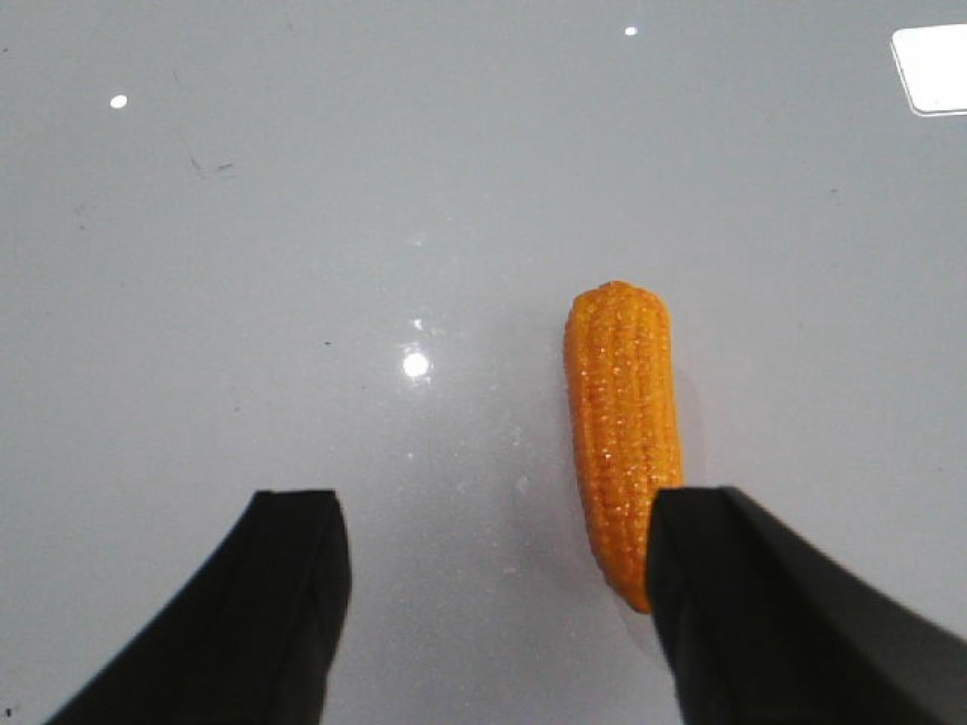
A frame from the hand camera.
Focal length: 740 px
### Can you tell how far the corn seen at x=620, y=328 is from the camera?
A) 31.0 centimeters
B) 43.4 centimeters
A)

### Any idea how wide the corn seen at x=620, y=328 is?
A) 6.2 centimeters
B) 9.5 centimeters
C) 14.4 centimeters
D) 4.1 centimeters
D)

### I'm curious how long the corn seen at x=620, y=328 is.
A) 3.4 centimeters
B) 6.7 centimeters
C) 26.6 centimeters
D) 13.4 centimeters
D)

